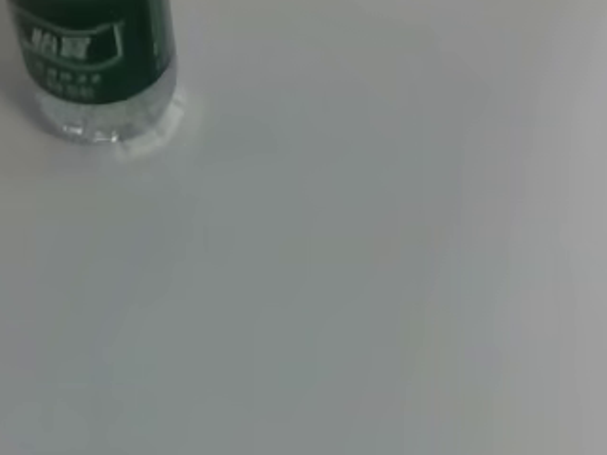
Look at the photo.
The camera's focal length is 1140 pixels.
**Question:** What distance separates the point at column 414, row 408 from the camera? Measure in cm. Just the number.
**Answer:** 39.3

**Question:** Please report the distance between the lens and the point at column 461, row 86. Measure in cm. Just the number.
**Answer:** 49.3

**Question:** How long would a straight line from the point at column 175, row 133 to the point at column 414, row 408 be? Measure in cm. Just the number.
**Answer:** 15.9

**Question:** Checking: how far is the point at column 135, row 8 from my camera right now? Measure in cm. Just the number.
**Answer:** 43.2

**Question:** is the camera less than 80cm away from the point at column 36, row 54
Return a boolean.
**Answer:** true

**Question:** Range to the point at column 511, row 249? Measure in cm. Just the number.
**Answer:** 43.8

**Question:** Estimate how far from the lens the point at column 404, row 162 is. Measure in cm. Just the number.
**Answer:** 46.6

**Question:** The point at column 175, row 133: less than 96cm from camera? Return a boolean.
**Answer:** true

